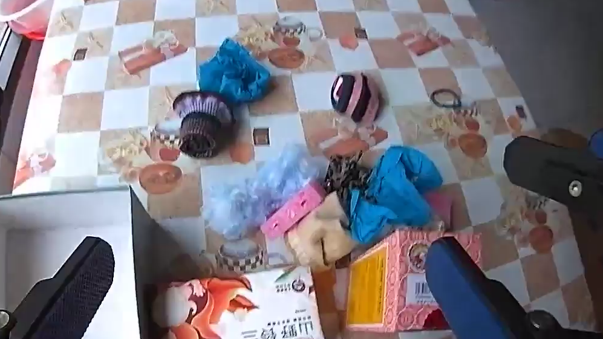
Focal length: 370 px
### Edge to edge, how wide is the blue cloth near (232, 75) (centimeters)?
Around 7.4 centimeters.

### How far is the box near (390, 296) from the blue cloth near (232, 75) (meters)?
Around 0.306 meters.

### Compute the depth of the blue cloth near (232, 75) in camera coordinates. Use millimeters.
Around 440 millimeters.

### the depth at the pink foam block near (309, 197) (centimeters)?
Around 33.8 centimeters.

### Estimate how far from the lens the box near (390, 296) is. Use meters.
Around 0.231 meters.

